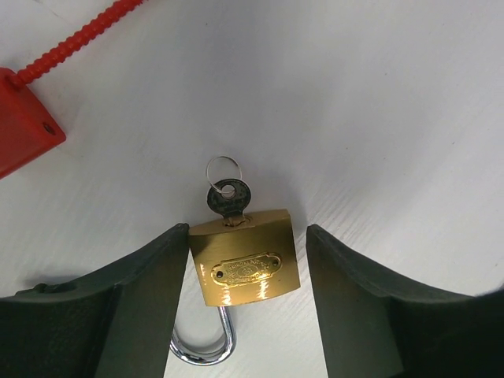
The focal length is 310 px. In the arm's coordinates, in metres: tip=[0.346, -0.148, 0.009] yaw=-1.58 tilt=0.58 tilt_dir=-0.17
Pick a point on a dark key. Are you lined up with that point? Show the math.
Dark key: at (228, 197)
Spot straight below the gripper: (245, 231)
Offset right in the image ≈ -0.007 m
Offset up in the image ≈ 0.019 m
Image right, in the arm's axes = (cos(yaw), sin(yaw)) = (cos(-1.58), sin(-1.58)) = (-0.009, -1.000)
Image up, in the arm's axes = (-sin(yaw), cos(yaw)) = (1.000, -0.009)
Move = offset right · image right + offset up · image up = -0.007 · (-0.009, -1.000) + 0.019 · (1.000, -0.009) = (0.019, 0.007) m
Target = tip + move = (0.346, -0.148) + (0.019, 0.007) = (0.365, -0.141) m
Length of the move = √(0.019² + 0.007²) = 0.02025 m
Lined up (within 0.02 m)? 0.02025 ≥ 0.02, so no
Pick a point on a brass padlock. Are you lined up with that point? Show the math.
Brass padlock: at (246, 268)
Spot straight below the gripper: (245, 231)
Offset right in the image ≈ -0.001 m
Offset up in the image ≈ -0.012 m
Image right, in the arm's axes = (cos(yaw), sin(yaw)) = (cos(-1.58), sin(-1.58)) = (-0.009, -1.000)
Image up, in the arm's axes = (-sin(yaw), cos(yaw)) = (1.000, -0.009)
Move = offset right · image right + offset up · image up = -0.001 · (-0.009, -1.000) + (-0.012) · (1.000, -0.009) = (-0.012, 0.001) m
Target = tip + move = (0.346, -0.148) + (-0.012, 0.001) = (0.334, -0.147) m
Length of the move = √((-0.012)² + 0.001²) = 0.012 m
Lined up (within 0.02 m)? 0.012 < 0.02, so yes
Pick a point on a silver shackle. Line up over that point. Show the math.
Silver shackle: at (205, 347)
Spot straight below the gripper: (245, 231)
Offset right in the image ≈ -0.022 m
Offset up in the image ≈ -0.072 m
Image right, in the arm's axes = (cos(yaw), sin(yaw)) = (cos(-1.58), sin(-1.58)) = (-0.009, -1.000)
Image up, in the arm's axes = (-sin(yaw), cos(yaw)) = (1.000, -0.009)
Move = offset right · image right + offset up · image up = -0.022 · (-0.009, -1.000) + (-0.072) · (1.000, -0.009) = (-0.072, 0.023) m
Target = tip + move = (0.346, -0.148) + (-0.072, 0.023) = (0.274, -0.125) m
Length of the move = √((-0.072)² + 0.023²) = 0.076 m
Already lined up (within 0.02 m)? 0.076 ≥ 0.02, so no
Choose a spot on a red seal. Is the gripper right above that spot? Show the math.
Red seal: at (24, 130)
Spot straight below the gripper: (245, 231)
Offset right in the image ≈ -0.084 m
Offset up in the image ≈ 0.051 m
Image right, in the arm's axes = (cos(yaw), sin(yaw)) = (cos(-1.58), sin(-1.58)) = (-0.009, -1.000)
Image up, in the arm's axes = (-sin(yaw), cos(yaw)) = (1.000, -0.009)
Move = offset right · image right + offset up · image up = -0.084 · (-0.009, -1.000) + 0.051 · (1.000, -0.009) = (0.052, 0.084) m
Target = tip + move = (0.346, -0.148) + (0.052, 0.084) = (0.398, -0.064) m
Length of the move = √(0.052² + 0.084²) = 0.099 m
Lined up (within 0.02 m)? 0.099 ≥ 0.02, so no
